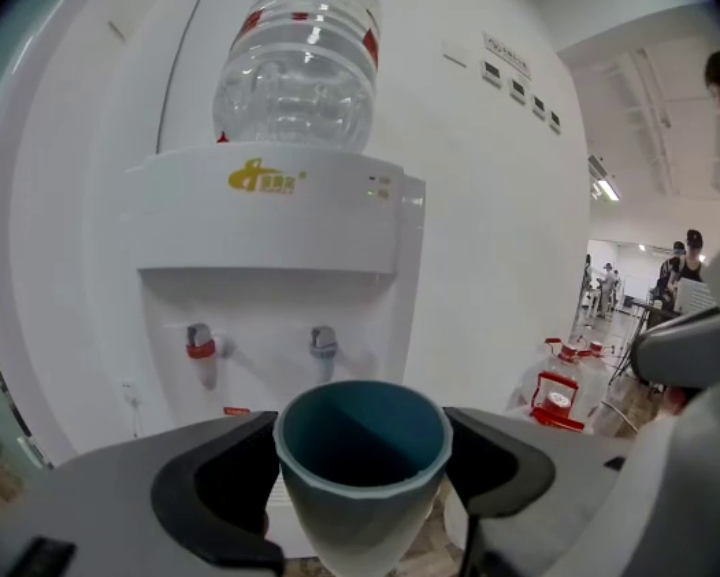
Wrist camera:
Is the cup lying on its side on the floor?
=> No, the gripper is holding it.
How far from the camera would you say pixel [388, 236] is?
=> 18.8 cm
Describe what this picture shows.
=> A gripper holds a cup with a dark teal inside in front of a white water dispenser, with plastic water jugs and people in a bright room off to the right.
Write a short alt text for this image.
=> A gripper holding a cup near a white water dispenser.
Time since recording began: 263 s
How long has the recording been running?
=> 263 seconds
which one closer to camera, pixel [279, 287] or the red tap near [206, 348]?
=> the red tap near [206, 348]
